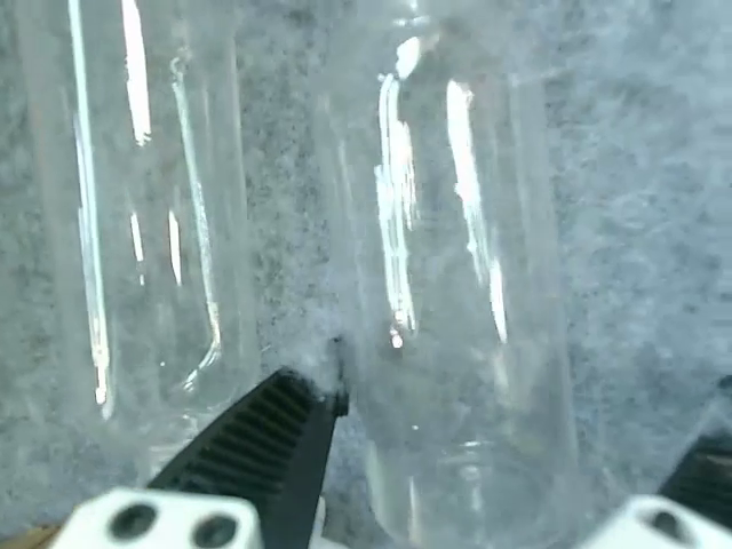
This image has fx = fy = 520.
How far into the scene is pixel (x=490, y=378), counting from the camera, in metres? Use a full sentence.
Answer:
The range from the camera to pixel (x=490, y=378) is 0.122 metres.
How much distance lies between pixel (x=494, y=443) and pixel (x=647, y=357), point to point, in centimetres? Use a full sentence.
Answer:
The actual distance between pixel (x=494, y=443) and pixel (x=647, y=357) is close to 4.0 centimetres.
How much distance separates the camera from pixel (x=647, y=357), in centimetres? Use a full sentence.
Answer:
Relative to the camera, pixel (x=647, y=357) sits at a depth of 11.3 centimetres.
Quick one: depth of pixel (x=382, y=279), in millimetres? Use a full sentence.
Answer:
Measured from the camera, pixel (x=382, y=279) is 125 millimetres away.
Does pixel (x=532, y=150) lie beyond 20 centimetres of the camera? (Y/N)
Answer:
N.
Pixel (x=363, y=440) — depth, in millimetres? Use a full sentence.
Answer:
The z-distance from the camera to pixel (x=363, y=440) is 134 millimetres.
